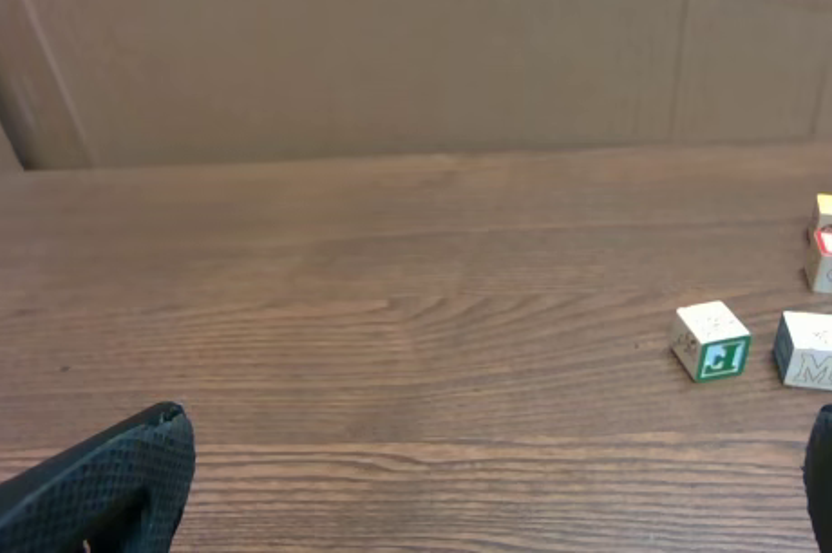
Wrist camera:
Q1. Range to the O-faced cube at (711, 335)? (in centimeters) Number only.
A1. 31.2

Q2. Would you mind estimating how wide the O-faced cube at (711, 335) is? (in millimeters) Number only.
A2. 41

